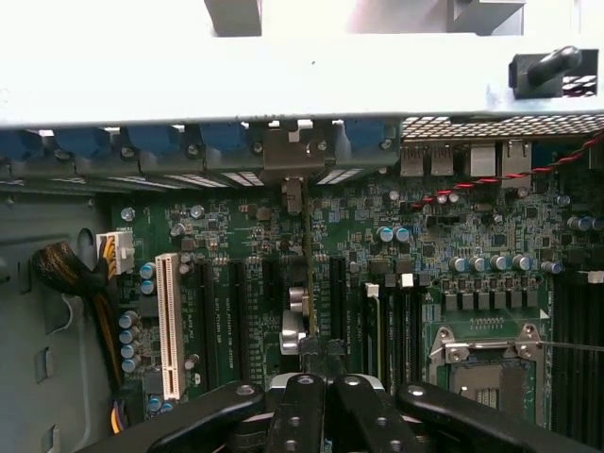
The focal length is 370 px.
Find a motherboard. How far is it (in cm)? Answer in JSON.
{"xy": [416, 271], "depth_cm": 23.1}
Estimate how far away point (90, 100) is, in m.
0.07
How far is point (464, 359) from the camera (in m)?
0.23
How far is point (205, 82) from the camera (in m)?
0.07
